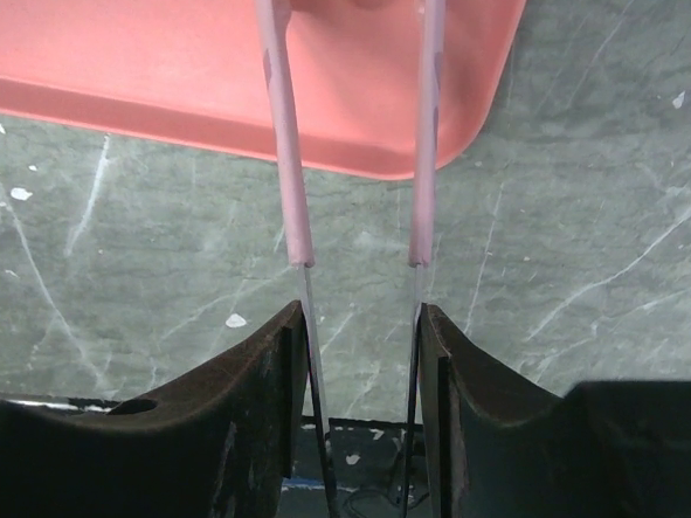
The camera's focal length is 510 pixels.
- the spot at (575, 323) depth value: 25.5 cm
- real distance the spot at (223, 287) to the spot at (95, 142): 8.3 cm
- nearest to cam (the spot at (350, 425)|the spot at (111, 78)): the spot at (111, 78)
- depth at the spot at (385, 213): 21.9 cm
